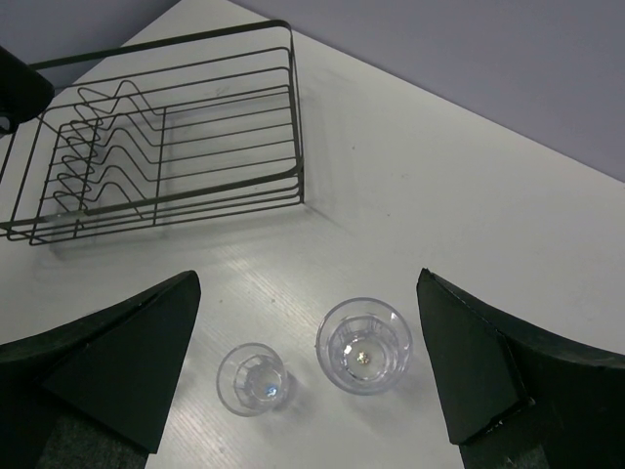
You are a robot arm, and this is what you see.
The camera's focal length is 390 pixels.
Prompt: Seen from the camera, which is farther off, the spot at pixel <149, 379> or the spot at pixel <410, 33>?
Response: The spot at pixel <410, 33>

Prompt: What's the additional depth of the spot at pixel <52, 194> compared with the spot at pixel <539, 290> (centimeters)?
Response: 13.1 cm

Prompt: What depth would a depth sensor at the camera report for the spot at pixel <318, 219> (centimeters)?
Response: 49.2 cm

